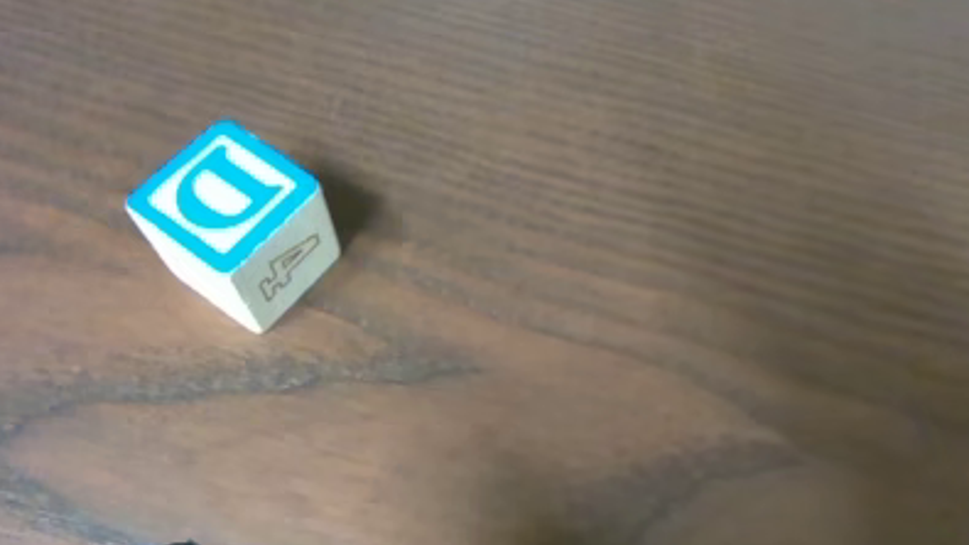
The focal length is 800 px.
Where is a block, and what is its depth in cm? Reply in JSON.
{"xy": [231, 214], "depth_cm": 16.6}
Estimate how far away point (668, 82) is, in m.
0.236
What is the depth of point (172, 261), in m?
0.179
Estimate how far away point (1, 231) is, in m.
0.191
